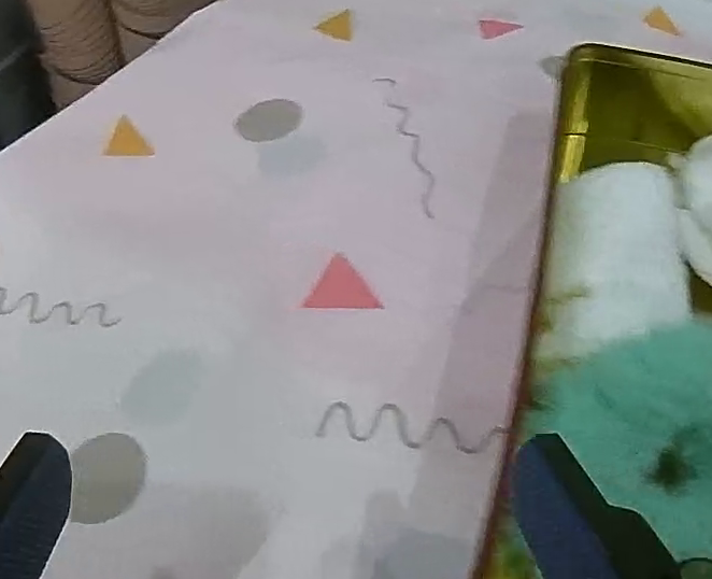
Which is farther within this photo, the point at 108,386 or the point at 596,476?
the point at 108,386

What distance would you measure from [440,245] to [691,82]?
0.420 feet

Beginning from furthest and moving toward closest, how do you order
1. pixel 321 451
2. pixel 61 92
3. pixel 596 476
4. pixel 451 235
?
1. pixel 61 92
2. pixel 451 235
3. pixel 321 451
4. pixel 596 476

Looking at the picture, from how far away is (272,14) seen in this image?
0.370 meters

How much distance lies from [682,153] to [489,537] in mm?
207

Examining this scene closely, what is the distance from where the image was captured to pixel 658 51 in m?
0.324

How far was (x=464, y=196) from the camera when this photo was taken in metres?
0.262

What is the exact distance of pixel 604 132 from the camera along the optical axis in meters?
0.270

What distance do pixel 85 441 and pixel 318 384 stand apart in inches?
3.15

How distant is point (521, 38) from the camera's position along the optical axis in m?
0.333

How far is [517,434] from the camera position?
0.494 feet

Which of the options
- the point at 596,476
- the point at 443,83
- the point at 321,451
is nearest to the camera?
the point at 596,476

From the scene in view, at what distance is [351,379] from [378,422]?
18 mm

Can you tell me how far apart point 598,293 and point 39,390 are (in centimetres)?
19.1

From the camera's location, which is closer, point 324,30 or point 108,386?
point 108,386

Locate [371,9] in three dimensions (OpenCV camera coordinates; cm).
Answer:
(1.1, -16.3, 36.4)

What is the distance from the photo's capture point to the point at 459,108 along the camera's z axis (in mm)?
296

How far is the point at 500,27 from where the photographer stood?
1.123ft

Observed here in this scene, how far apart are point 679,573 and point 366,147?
235 mm

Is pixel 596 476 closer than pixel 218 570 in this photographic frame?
Yes

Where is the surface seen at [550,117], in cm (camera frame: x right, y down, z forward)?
(9.0, -7.7, 28.9)

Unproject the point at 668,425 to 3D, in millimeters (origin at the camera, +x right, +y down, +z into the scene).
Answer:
(79, 34, 152)

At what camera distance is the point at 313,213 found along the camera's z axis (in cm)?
26.2
